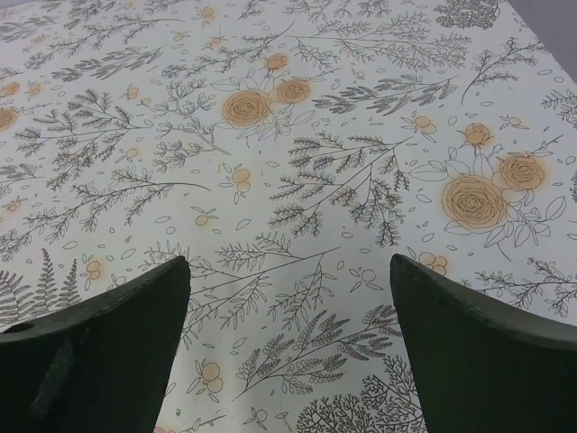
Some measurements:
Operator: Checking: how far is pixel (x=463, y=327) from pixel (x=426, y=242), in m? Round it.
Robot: They're about 0.14 m apart.
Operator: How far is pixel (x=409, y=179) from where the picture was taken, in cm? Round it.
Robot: It's about 24 cm away.
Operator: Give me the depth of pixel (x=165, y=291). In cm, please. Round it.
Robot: Depth: 12 cm.
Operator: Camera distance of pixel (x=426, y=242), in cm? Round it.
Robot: The camera is 22 cm from pixel (x=426, y=242).
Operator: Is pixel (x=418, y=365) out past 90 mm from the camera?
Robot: Yes
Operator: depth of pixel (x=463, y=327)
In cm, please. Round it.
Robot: Pixel (x=463, y=327) sits about 9 cm away.
